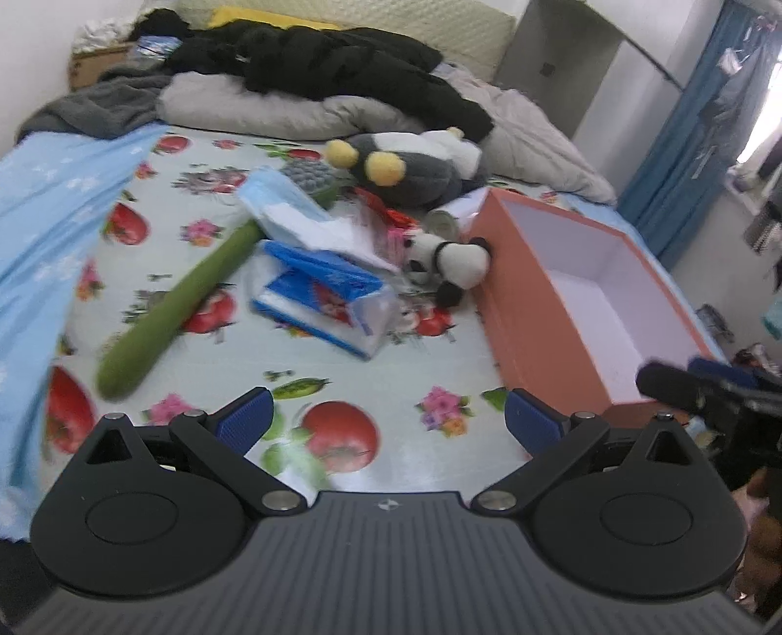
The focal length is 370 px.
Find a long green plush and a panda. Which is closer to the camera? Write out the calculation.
Long green plush: at (131, 358), depth ≈ 26.1 cm
Panda: at (457, 267), depth ≈ 44.2 cm
Comparison: 26.1 < 44.2
Closer: long green plush
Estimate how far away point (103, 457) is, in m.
0.066
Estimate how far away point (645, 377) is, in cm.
15.1
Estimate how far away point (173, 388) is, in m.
0.284
